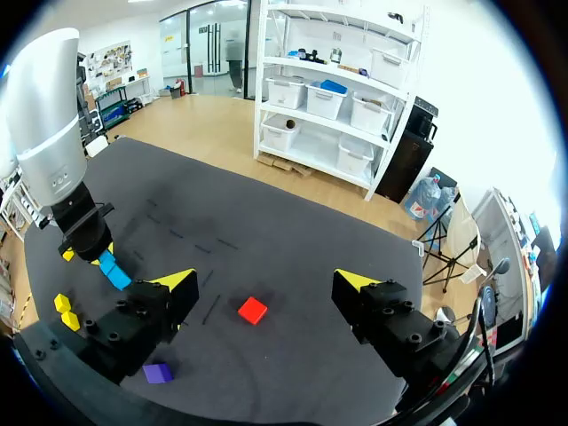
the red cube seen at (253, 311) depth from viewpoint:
229mm
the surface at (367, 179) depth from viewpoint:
1455mm
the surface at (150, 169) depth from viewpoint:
464mm
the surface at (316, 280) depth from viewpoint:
297mm
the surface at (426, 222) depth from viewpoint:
1354mm
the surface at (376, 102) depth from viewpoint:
1113mm
